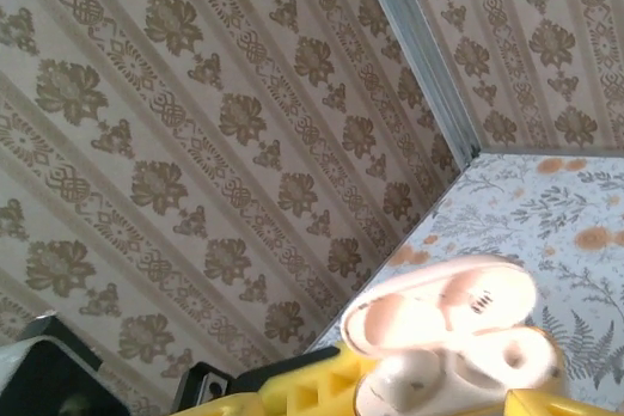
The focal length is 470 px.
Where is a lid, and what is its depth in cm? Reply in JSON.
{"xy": [435, 306], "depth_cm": 13.1}
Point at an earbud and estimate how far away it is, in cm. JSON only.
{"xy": [405, 379], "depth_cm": 11.1}
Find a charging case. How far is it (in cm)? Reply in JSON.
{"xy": [451, 342], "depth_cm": 12.5}
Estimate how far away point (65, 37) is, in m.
0.495
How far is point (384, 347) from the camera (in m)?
0.130
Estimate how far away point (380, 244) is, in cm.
81.6
